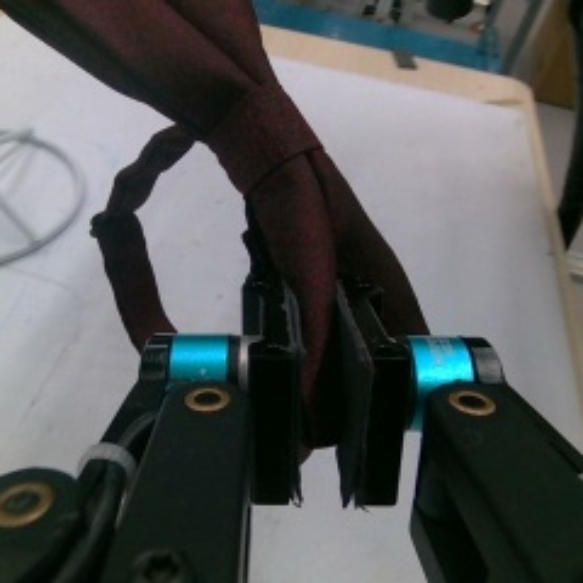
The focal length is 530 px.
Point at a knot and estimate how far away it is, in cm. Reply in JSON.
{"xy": [263, 134], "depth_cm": 8.8}
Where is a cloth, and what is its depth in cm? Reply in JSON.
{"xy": [173, 52], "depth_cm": 8.7}
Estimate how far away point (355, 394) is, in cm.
8.2
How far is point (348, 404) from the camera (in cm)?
8.6
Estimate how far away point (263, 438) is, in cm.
8.0
